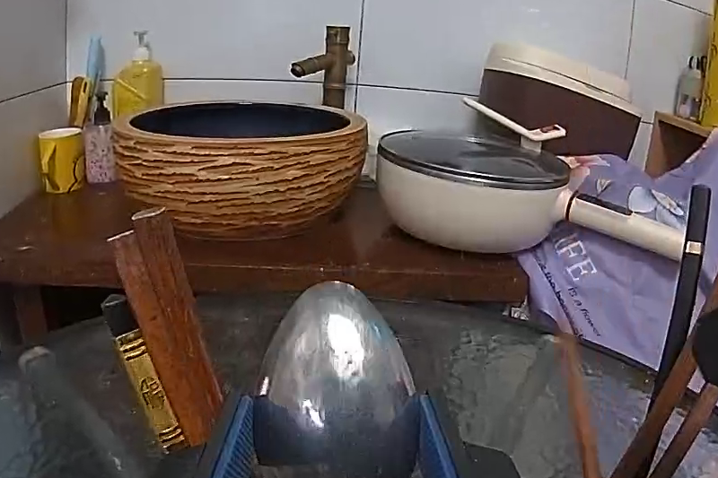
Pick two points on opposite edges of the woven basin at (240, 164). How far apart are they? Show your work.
Physical size: about 34.2 cm
Edge pixels: (115, 171), (362, 171)
Size in the image = 362 - 115 = 247 px
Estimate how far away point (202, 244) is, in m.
0.711
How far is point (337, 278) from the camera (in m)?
0.674
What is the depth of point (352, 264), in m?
0.683
